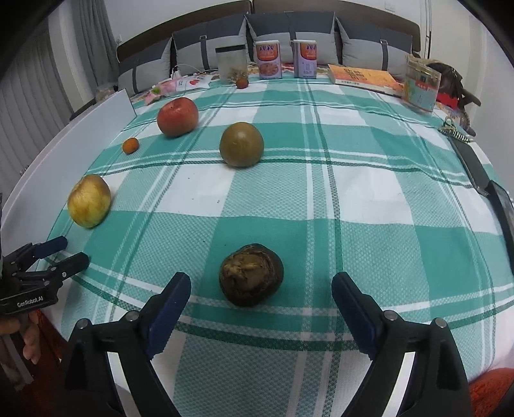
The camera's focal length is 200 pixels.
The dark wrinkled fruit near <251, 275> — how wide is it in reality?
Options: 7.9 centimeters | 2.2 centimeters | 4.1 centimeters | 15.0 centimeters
4.1 centimeters
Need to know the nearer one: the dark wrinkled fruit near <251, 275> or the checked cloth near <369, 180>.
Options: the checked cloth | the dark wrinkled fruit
the dark wrinkled fruit
